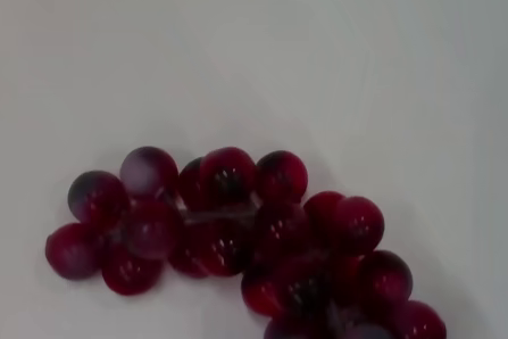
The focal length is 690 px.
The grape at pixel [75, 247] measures 1.8 cm across.
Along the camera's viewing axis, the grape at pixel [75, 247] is 22.7 cm out.
